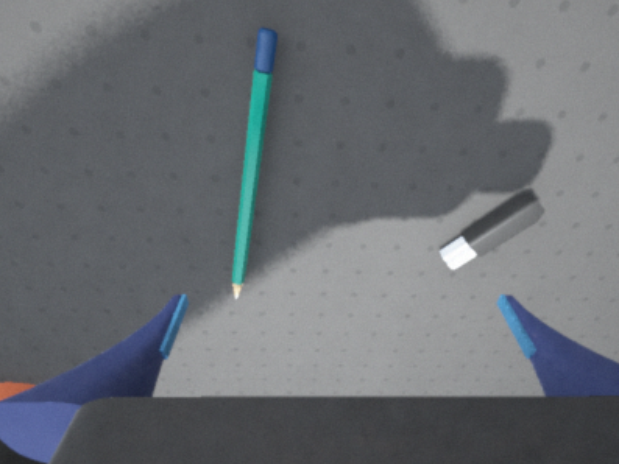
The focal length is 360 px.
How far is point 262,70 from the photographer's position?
0.144 meters

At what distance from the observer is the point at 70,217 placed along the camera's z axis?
19.0 cm

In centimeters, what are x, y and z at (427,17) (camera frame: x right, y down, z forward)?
(4.5, -8.1, 14.1)

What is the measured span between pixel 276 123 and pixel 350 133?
3.3cm

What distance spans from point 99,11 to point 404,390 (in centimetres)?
31.1

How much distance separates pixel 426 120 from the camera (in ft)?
0.539

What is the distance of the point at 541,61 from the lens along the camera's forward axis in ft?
0.495

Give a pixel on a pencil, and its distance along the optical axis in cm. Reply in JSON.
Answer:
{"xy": [253, 148], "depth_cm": 16.3}

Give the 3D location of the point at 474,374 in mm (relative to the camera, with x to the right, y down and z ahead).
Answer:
(136, 118, 286)

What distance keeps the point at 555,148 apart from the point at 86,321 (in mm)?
290

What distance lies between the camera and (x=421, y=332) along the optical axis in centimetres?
25.3

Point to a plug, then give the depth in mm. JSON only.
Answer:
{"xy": [495, 229], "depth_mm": 185}

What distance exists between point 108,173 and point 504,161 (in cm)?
19.1

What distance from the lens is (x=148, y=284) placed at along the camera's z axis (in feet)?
0.719

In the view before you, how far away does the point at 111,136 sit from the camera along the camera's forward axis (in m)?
0.166

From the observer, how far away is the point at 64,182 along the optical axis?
17.9cm
